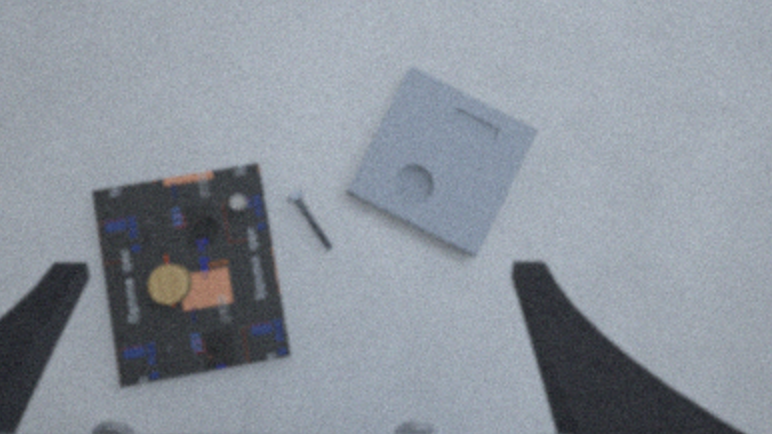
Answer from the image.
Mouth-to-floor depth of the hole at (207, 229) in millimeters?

7

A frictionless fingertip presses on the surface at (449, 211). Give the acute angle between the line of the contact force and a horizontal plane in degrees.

90

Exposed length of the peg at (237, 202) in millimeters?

17

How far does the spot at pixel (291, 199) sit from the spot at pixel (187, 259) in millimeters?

72

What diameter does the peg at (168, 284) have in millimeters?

22

